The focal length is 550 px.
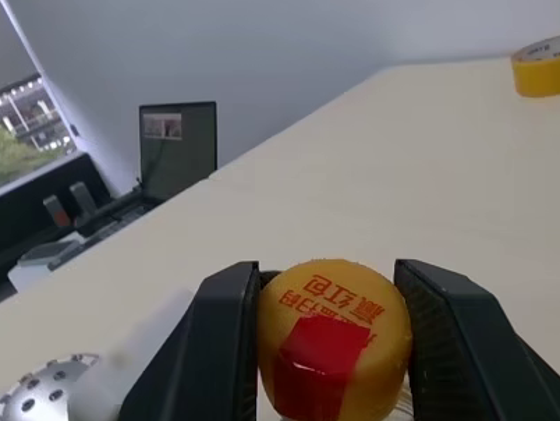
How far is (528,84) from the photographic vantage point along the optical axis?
58.7cm

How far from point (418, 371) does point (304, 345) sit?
19 millimetres

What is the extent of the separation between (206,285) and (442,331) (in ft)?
0.112

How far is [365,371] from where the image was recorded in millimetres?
80

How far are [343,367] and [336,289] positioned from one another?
0.046 feet

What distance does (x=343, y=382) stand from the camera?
0.080 m

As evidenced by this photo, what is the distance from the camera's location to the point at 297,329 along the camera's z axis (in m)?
0.085

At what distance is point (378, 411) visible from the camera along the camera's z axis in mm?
85

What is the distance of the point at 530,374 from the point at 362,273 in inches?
1.30

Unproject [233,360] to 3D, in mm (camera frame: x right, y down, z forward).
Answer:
(-6, 18, 66)

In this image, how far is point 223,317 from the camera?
7.2 cm

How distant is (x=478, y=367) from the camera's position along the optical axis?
0.213ft

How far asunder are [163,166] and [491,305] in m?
1.005

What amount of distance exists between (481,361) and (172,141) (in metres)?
0.976

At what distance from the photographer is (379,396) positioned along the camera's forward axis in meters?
0.083

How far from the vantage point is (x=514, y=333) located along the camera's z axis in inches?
2.72

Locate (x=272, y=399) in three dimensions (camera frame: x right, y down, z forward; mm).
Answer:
(-1, 31, 89)

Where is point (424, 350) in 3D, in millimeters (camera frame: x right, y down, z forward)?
(22, 21, 83)
